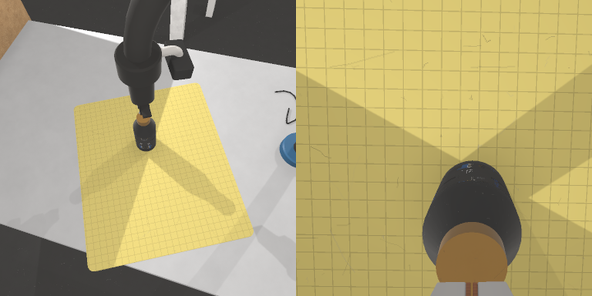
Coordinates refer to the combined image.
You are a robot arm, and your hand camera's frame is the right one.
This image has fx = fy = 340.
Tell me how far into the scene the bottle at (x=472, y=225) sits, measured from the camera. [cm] The bottle at (x=472, y=225) sits about 14.8 centimeters away.
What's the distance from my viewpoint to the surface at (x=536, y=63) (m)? Maybe 0.247 meters.
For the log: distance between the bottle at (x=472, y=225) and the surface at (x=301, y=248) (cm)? They're about 18.6 centimeters apart.
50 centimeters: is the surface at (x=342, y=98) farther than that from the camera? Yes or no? No
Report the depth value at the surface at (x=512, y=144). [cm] Estimated at 25.5 centimeters.
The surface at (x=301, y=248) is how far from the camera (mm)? About 279 millimeters from the camera.
